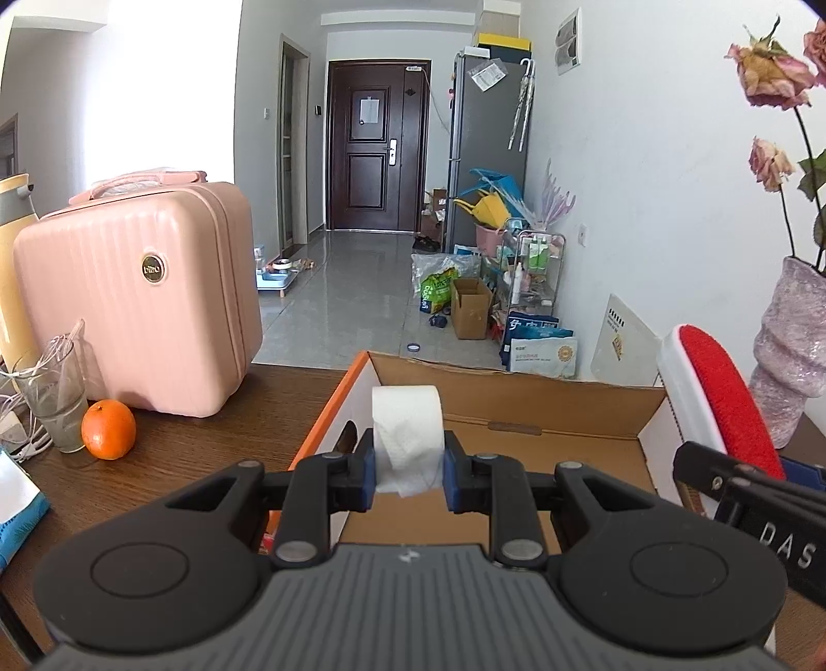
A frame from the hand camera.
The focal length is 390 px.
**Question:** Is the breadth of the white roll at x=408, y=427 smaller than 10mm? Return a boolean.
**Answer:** false

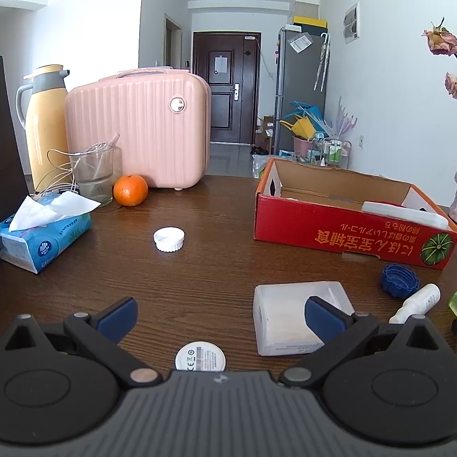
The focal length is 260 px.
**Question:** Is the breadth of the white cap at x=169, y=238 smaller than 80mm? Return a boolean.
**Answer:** true

